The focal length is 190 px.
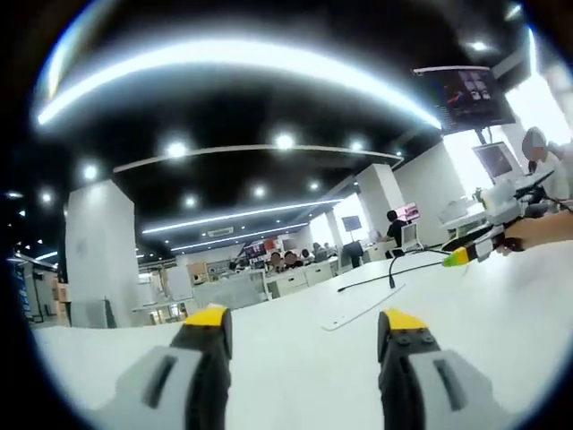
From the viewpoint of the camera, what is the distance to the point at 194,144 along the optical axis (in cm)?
246.0

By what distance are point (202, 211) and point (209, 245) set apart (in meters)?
1.55

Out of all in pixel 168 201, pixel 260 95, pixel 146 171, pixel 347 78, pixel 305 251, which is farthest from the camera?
pixel 305 251

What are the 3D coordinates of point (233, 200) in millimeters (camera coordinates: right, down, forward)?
(-1788, -540, 4751)

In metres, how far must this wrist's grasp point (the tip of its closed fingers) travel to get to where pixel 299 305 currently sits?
0.62

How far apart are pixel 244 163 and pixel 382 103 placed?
285.4 cm

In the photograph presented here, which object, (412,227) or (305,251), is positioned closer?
(412,227)

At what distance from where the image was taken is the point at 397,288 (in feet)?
1.61

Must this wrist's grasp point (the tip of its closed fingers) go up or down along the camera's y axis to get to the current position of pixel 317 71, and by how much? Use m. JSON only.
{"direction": "up", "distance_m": 1.673}

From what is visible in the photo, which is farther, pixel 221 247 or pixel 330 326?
pixel 221 247

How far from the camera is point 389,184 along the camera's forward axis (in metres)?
4.31

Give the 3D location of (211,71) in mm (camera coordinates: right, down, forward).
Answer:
(-994, -1664, 1428)

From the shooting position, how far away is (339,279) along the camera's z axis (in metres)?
0.98

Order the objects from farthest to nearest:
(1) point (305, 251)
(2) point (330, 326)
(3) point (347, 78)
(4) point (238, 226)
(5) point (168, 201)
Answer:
(4) point (238, 226), (1) point (305, 251), (5) point (168, 201), (3) point (347, 78), (2) point (330, 326)

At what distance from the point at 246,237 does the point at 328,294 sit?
578.3 centimetres

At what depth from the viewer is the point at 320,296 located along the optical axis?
742 mm

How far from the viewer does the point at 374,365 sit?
19.4 cm

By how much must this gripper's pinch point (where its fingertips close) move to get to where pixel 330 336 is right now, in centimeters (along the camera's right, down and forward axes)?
(6.6, 19.4, 21.9)

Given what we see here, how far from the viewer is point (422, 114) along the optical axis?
2486mm

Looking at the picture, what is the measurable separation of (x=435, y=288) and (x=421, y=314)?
0.14 metres

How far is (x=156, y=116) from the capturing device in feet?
5.34

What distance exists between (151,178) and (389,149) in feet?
18.03

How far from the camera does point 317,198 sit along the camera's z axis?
635.3 cm

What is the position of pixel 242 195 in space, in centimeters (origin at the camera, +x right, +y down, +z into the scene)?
(-151.9, -64.4, 469.8)

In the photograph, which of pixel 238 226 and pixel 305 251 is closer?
pixel 305 251

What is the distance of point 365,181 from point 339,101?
2.50m

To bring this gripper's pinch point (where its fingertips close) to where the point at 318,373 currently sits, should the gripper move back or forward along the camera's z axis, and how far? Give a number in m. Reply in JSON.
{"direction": "forward", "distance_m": 0.093}
